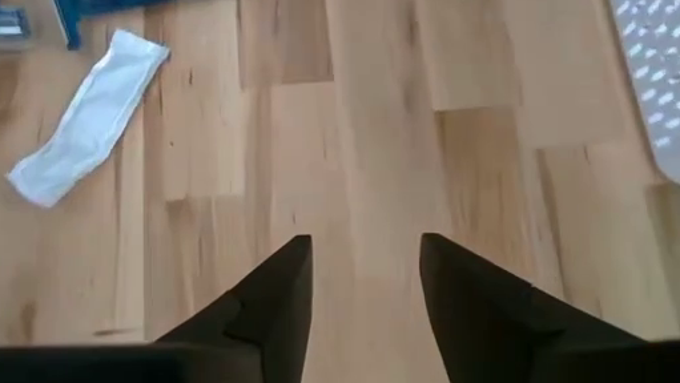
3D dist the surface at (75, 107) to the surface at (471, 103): 18 cm
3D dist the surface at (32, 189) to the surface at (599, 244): 25 cm
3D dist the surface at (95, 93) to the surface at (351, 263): 14 cm
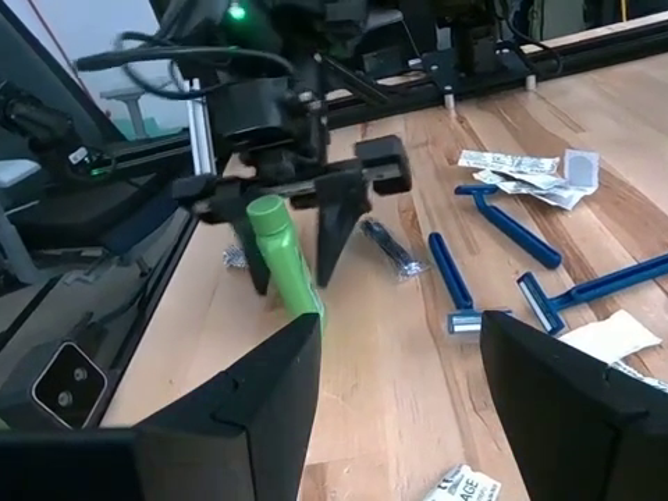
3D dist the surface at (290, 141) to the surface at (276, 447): 28 cm
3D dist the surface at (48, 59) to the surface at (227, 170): 132 cm
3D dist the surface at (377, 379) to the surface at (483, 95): 46 cm
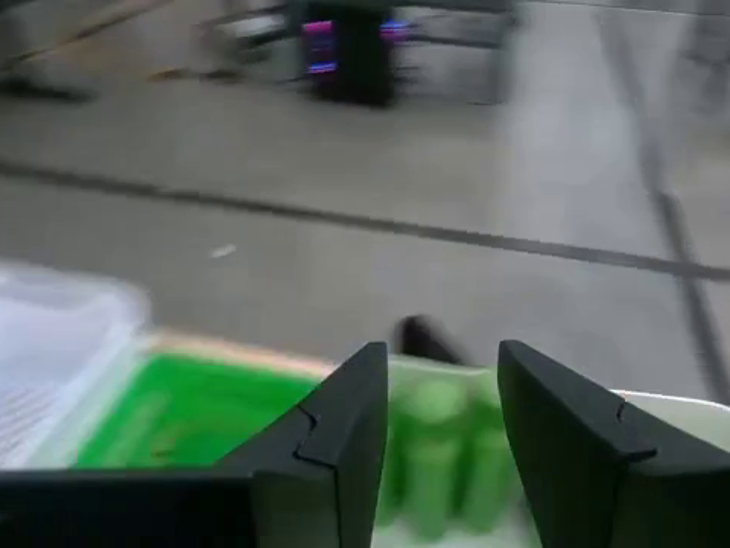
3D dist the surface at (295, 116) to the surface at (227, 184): 68 cm
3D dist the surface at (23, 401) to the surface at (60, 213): 193 cm
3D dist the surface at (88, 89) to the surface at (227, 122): 92 cm
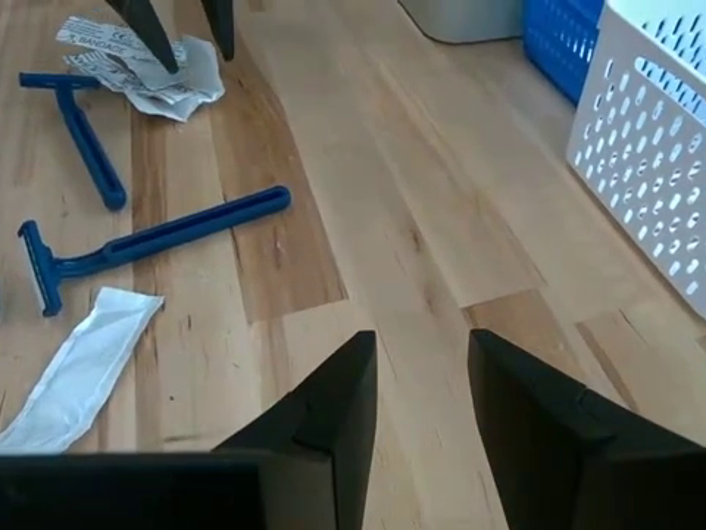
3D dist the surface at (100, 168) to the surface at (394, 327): 17 cm
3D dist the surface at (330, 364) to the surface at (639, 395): 15 cm
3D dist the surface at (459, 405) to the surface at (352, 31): 29 cm
